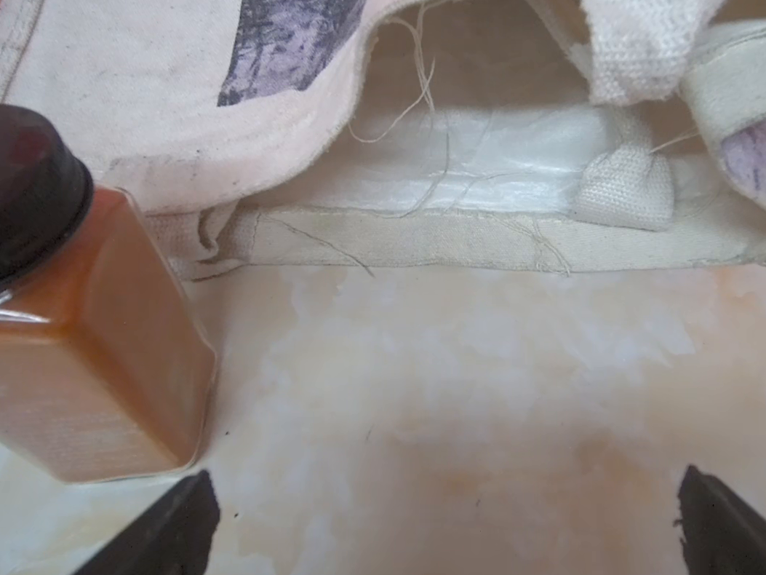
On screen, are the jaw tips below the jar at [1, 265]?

yes

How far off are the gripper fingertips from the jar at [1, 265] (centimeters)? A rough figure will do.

10

